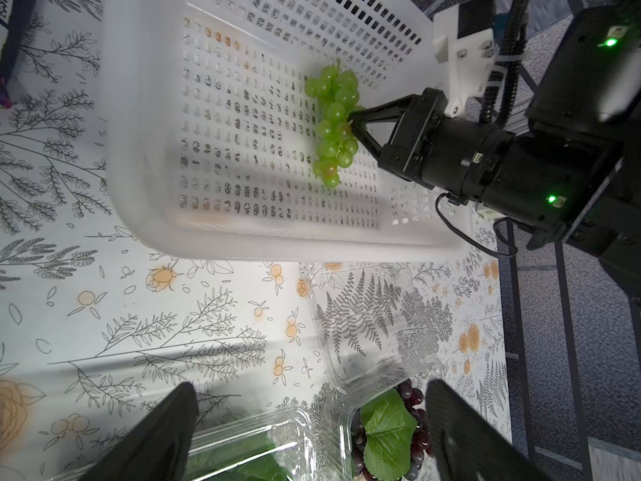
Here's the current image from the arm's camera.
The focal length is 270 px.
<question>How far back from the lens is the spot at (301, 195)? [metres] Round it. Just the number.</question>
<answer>0.30</answer>
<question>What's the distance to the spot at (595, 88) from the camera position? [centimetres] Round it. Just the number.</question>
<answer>16</answer>
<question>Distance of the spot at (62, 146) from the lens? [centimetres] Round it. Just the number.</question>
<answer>18</answer>
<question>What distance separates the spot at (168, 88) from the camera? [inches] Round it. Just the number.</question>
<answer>9</answer>
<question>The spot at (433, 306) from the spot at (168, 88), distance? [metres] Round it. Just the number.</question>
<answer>0.44</answer>
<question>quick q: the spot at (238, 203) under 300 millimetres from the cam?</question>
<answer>yes</answer>
